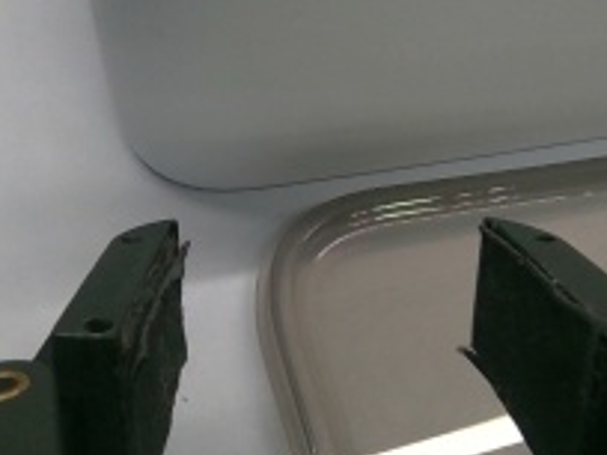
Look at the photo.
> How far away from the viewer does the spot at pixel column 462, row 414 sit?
144 mm
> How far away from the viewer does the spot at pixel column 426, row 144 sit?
180 mm
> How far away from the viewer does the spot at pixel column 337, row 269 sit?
164 mm
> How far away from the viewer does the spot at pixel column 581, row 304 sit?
77 mm
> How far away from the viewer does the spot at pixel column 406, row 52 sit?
148 mm
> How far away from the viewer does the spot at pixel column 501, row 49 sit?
157 mm
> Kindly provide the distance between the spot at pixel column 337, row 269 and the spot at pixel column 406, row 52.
55 mm
